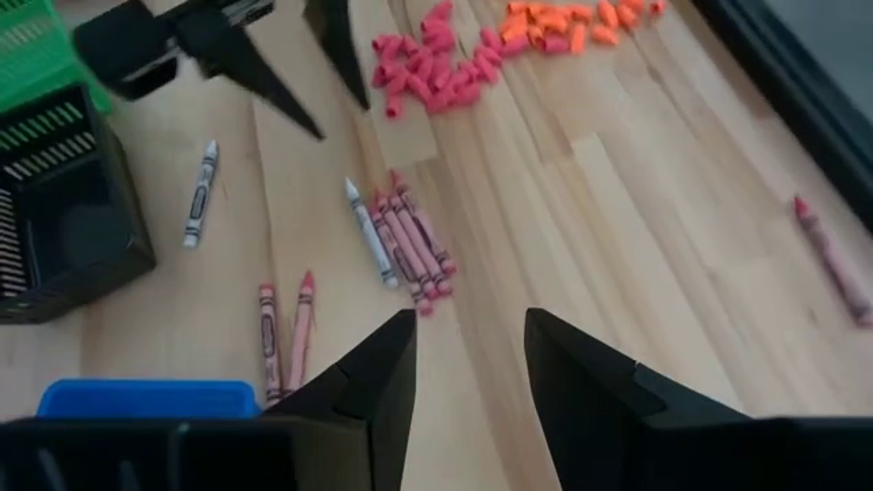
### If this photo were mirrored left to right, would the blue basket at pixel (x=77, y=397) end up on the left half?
No

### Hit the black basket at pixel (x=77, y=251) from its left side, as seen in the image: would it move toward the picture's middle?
Yes

